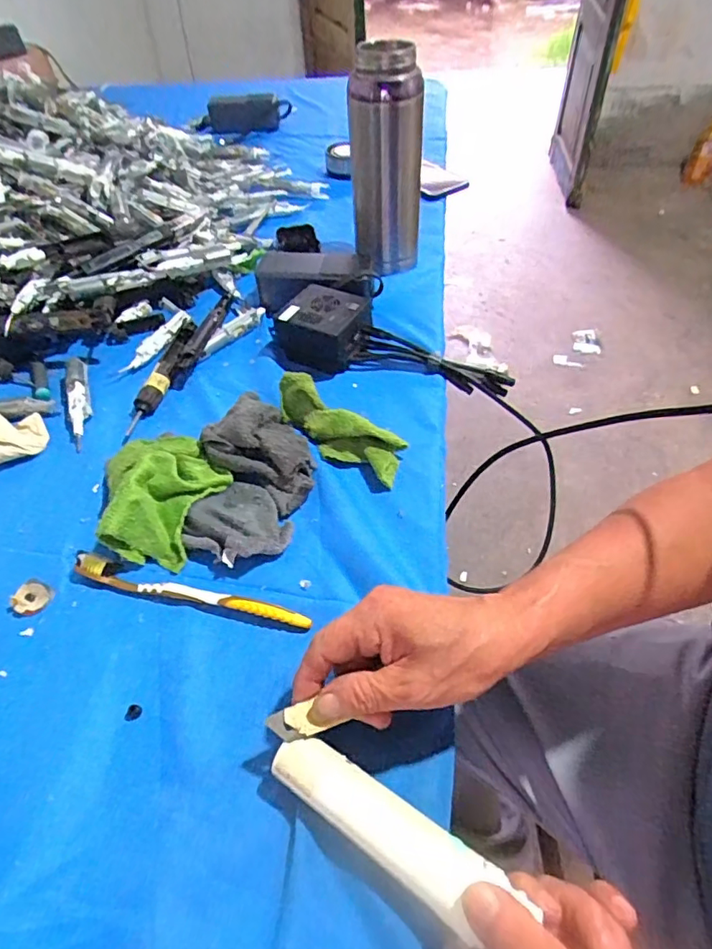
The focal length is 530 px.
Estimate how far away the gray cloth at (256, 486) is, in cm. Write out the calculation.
Edges: (248, 393), (248, 559)
Real span parallel to the image plane: about 13.8 cm
Span in the image = 559 - 393 = 166 px
Depth = focal length * real span / span in the image = 530 * 13.8 / 166 = 44.1 cm
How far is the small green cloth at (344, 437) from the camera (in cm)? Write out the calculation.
Edges: (279, 389), (397, 471)
Real span parallel to the image plane: about 12.7 cm
Span in the image = sqrt((397 - 279)^2 + (471 - 389)^2) = 144 px
Depth = focal length * real span / span in the image = 530 * 12.7 / 144 = 46.7 cm
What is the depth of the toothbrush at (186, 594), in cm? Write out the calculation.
Edges: (74, 564), (309, 630)
Real span parallel to the image plane: about 17.9 cm
Span in the image = sqrt((309 - 74)^2 + (630 - 564)^2) = 244 px
Depth = focal length * real span / span in the image = 530 * 17.9 / 244 = 38.9 cm
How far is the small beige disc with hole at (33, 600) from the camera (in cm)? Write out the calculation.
Edges: (10, 598), (52, 598)
Real span parallel to the image plane: about 3.1 cm
Span in the image = 52 - 10 = 42 px
Depth = focal length * real span / span in the image = 530 * 3.1 / 42 = 39.1 cm
